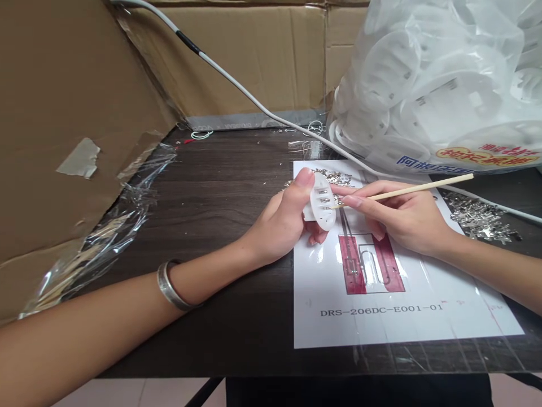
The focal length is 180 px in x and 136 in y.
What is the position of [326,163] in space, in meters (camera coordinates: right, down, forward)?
(0.090, -0.086, 0.275)

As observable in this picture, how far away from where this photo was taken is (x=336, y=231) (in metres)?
0.206

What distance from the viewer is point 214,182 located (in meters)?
0.295

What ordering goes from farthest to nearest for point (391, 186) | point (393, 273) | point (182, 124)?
point (182, 124) → point (393, 273) → point (391, 186)

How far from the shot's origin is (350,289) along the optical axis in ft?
0.552

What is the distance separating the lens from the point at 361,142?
211 mm

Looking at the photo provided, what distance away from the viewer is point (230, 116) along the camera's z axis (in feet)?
1.129

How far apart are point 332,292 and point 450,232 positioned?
13.7 centimetres

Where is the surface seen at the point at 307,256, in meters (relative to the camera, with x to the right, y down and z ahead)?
(0.042, 0.079, 0.198)

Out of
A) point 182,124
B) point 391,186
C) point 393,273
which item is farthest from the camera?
point 182,124

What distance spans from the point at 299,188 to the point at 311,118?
0.941ft

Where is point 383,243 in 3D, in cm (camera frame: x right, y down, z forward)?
(13.1, 6.4, 18.5)

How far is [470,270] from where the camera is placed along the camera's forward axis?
126 mm

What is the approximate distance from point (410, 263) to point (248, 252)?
0.571ft

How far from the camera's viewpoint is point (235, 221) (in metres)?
0.248

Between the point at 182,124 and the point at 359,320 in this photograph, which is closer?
the point at 359,320

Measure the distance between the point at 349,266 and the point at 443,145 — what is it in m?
0.190

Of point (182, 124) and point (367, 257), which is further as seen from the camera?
point (182, 124)

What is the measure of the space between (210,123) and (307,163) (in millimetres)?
211

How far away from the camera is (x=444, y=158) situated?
155mm

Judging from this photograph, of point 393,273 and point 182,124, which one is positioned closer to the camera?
point 393,273

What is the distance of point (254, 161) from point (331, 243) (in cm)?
21.3

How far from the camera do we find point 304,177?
0.122 metres
